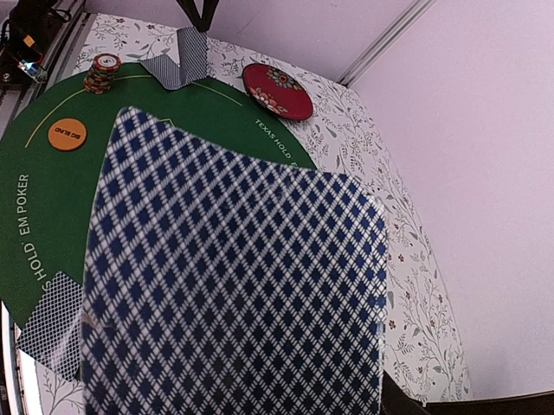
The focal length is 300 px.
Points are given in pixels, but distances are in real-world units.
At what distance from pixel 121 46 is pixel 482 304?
83.9 centimetres

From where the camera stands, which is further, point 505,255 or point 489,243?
point 489,243

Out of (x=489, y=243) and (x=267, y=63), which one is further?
(x=267, y=63)

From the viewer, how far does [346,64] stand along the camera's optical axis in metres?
0.773

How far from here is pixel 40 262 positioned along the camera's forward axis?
8.25 inches

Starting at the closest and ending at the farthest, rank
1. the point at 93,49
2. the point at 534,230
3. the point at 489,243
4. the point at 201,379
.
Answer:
the point at 201,379 < the point at 93,49 < the point at 534,230 < the point at 489,243

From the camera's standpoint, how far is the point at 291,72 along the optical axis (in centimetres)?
64.1

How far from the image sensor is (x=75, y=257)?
9.21 inches

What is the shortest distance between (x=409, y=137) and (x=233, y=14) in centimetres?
50.7

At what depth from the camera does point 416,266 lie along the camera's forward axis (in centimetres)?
53.3

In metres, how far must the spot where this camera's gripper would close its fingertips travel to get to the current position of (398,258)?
0.476

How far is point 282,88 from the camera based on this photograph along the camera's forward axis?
1.852 feet

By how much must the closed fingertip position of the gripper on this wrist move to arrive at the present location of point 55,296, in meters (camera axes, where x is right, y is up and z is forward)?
(-0.202, -0.029, 0.110)

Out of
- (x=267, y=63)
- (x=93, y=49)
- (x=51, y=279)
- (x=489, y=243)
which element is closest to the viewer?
(x=51, y=279)

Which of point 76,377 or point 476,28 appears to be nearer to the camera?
point 76,377

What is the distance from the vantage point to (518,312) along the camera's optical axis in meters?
0.420

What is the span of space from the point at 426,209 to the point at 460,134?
190 mm

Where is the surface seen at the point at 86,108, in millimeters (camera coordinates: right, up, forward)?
(-247, 126, 310)

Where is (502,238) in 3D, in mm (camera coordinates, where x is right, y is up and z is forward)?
(446, -64, 469)

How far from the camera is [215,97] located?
17.72 inches

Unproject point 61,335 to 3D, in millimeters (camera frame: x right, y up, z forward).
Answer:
(-190, -114, 191)

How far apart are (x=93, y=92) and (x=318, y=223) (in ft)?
1.310

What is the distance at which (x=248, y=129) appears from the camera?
0.453m

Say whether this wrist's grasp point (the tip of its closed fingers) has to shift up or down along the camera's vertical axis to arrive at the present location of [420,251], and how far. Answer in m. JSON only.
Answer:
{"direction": "down", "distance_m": 0.043}

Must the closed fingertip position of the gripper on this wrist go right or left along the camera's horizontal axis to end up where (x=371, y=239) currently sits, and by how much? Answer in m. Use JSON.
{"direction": "right", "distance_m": 0.020}

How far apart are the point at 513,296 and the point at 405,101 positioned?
52.1cm

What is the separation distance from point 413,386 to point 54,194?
0.561 m
